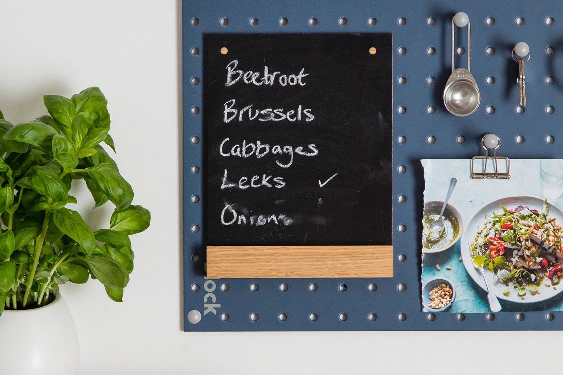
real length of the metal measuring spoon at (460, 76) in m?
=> 0.103
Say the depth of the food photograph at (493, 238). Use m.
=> 0.947
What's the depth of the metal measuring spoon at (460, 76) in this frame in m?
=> 0.933
